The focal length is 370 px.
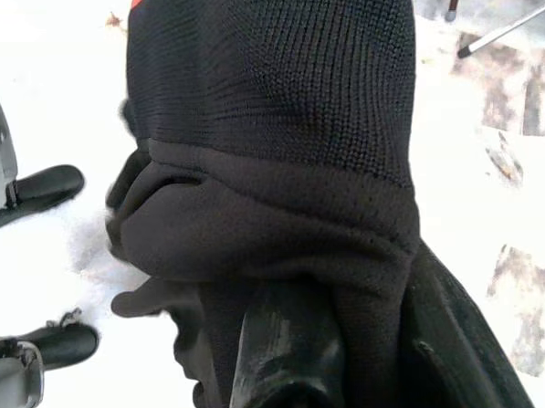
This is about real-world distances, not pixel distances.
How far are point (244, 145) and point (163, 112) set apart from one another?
0.049m

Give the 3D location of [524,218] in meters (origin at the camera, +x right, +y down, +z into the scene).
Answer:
(0.688, 0.040, 0.988)

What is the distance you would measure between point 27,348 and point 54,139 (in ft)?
1.432

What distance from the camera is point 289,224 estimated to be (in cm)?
6.3

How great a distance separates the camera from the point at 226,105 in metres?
0.076

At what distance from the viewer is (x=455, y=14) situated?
1.075m

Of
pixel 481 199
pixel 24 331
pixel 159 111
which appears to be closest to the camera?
pixel 159 111

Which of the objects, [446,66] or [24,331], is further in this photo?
[446,66]

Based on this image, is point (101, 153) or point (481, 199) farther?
point (481, 199)

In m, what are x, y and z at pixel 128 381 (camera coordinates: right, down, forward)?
(-0.256, 0.316, 0.661)

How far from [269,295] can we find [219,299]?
0.029m

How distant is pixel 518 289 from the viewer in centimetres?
93.7

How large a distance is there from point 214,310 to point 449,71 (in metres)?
1.144

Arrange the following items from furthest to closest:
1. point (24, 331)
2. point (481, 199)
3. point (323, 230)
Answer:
point (481, 199) > point (24, 331) > point (323, 230)

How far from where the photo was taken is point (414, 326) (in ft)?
0.191

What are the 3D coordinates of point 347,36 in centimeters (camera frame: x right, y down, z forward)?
(1.3, -2.9, 6.3)

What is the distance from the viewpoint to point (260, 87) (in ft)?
0.220

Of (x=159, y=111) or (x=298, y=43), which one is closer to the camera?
(x=298, y=43)

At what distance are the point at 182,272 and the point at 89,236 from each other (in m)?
0.674

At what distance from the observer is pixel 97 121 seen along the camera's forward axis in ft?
2.419

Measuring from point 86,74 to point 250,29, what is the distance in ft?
2.668

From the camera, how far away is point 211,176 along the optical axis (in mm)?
85

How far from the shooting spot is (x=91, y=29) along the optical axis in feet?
2.598
